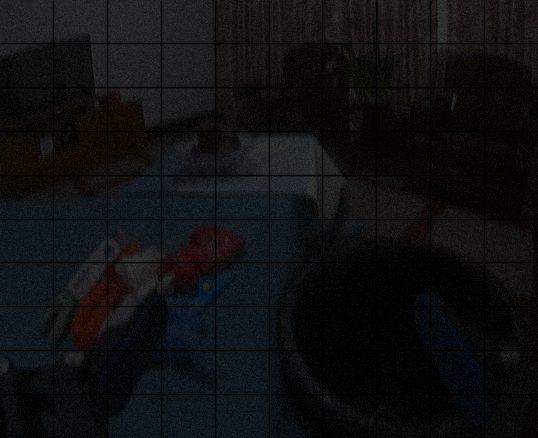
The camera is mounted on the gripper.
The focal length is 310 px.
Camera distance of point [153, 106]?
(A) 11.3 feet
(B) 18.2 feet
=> A
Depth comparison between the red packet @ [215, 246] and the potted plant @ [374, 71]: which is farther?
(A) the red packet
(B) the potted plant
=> B
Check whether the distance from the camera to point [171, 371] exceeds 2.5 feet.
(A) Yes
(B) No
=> B
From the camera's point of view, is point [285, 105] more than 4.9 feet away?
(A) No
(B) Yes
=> B
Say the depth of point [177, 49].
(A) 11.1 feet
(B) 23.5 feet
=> A
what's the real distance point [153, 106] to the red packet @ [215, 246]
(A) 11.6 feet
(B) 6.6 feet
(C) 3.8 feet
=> A
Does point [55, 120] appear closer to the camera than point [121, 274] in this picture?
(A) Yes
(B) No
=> B
